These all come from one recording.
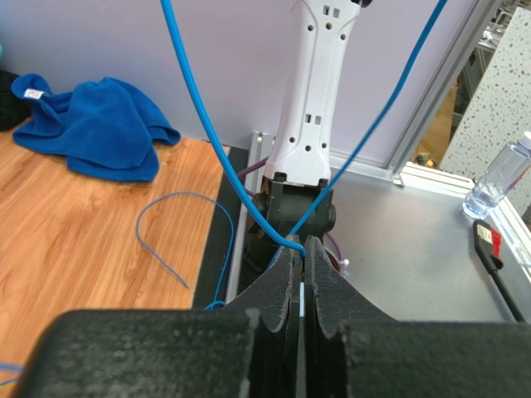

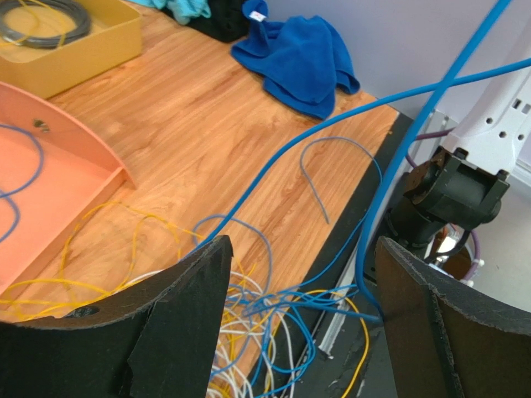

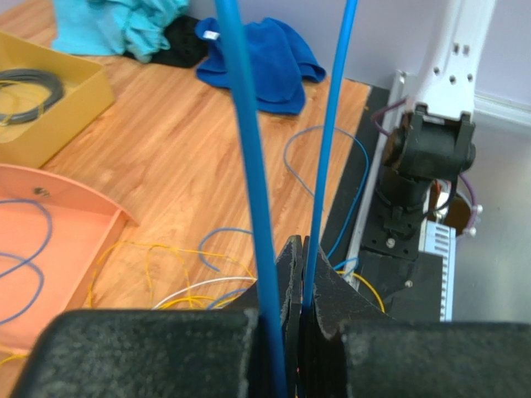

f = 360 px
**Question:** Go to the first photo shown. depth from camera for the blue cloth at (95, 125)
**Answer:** ~21.3 inches.

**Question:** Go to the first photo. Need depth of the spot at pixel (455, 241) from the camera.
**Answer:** ~23.7 inches.

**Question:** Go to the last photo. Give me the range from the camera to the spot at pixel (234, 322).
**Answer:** ~1.3 inches.

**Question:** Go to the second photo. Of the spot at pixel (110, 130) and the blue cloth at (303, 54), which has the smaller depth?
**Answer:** The spot at pixel (110, 130).

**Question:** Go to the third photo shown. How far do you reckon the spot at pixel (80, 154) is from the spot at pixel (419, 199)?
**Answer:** ~18.2 inches.

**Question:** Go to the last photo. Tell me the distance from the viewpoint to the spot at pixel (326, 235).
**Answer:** ~17.8 inches.

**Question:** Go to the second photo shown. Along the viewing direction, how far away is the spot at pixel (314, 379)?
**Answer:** ~13.3 inches.

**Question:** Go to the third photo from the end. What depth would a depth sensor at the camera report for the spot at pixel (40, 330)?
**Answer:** ~14.4 inches.

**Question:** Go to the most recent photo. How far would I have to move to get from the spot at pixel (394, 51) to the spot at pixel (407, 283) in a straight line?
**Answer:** ~17.9 inches.

